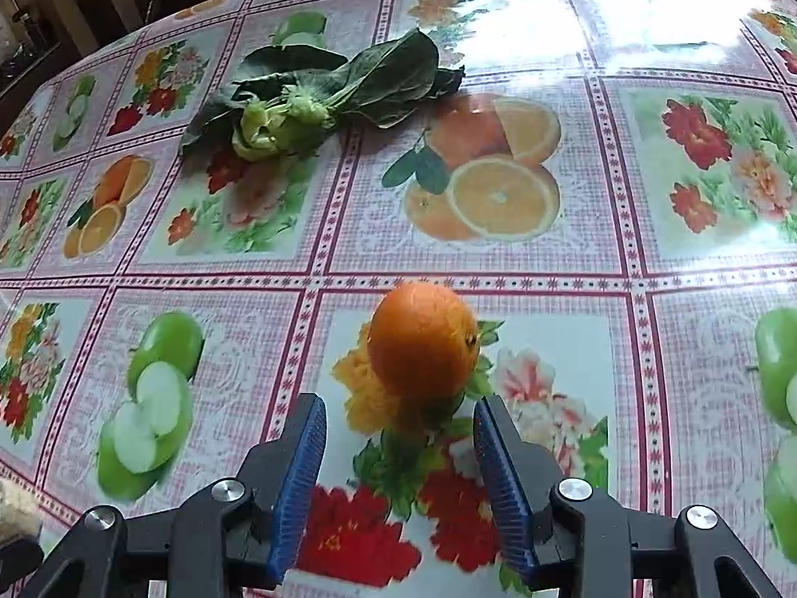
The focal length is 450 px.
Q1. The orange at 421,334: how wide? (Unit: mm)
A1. About 32 mm.

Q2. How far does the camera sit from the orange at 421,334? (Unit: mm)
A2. About 119 mm.

